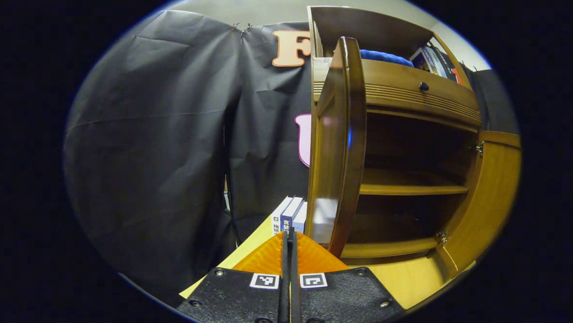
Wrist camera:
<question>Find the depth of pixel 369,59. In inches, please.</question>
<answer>Roughly 10.9in</answer>
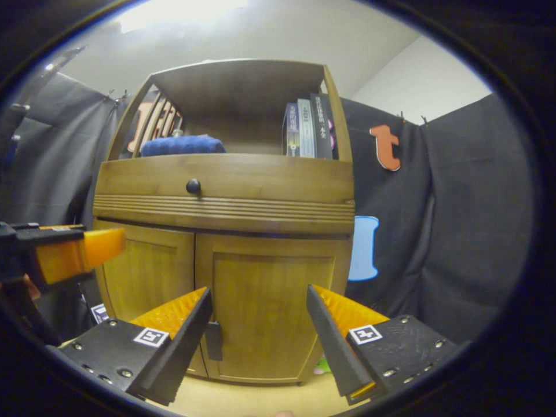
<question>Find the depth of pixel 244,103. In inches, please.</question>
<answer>Roughly 23.7in</answer>
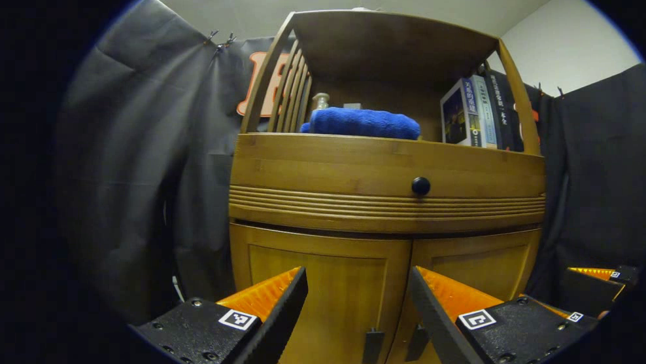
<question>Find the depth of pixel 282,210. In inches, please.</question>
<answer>Roughly 10.7in</answer>
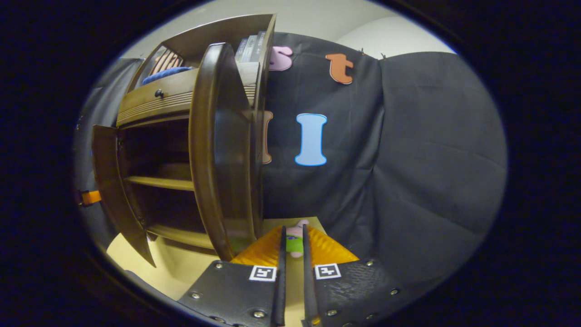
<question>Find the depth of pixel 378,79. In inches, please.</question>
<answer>Roughly 25.8in</answer>
